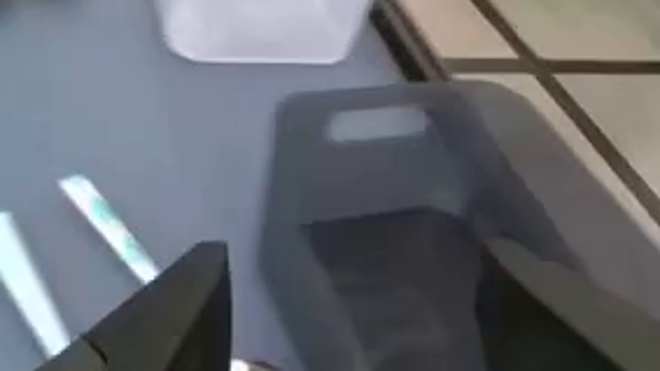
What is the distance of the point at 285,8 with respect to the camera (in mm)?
464

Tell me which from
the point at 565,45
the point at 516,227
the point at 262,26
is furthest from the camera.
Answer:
the point at 565,45

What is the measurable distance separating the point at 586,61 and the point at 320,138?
2.208 meters

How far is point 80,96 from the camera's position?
42.9 cm

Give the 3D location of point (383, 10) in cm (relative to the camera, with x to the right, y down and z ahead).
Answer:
(3.8, -12.6, 55.1)

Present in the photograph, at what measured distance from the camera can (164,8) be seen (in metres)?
0.474

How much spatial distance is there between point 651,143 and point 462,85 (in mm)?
1938

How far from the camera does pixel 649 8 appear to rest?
2793 mm

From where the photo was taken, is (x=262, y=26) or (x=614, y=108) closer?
(x=262, y=26)

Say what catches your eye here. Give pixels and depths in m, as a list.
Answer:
- black bin (439,302): 0.383 m

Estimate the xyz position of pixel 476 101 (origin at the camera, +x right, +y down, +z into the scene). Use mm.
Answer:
(72, -42, 385)

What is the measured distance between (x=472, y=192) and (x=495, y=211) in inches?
0.60

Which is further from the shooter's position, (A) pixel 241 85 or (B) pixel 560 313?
(A) pixel 241 85

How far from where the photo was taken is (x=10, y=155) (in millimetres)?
382

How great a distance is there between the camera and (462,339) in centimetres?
37.0

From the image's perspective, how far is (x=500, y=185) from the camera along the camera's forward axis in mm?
401

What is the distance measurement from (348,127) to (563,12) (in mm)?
2422

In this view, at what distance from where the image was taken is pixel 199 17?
1.493 ft
